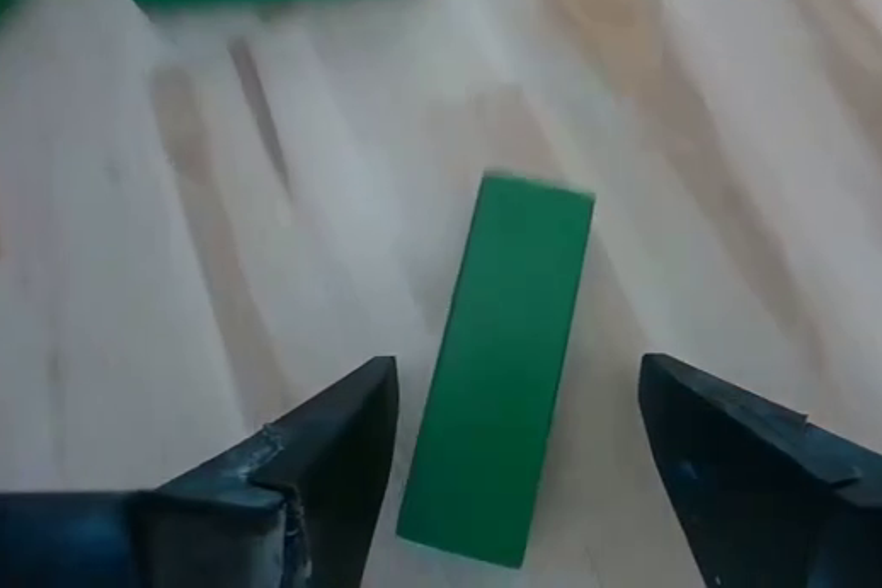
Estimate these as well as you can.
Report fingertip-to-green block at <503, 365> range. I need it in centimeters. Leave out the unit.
0.7
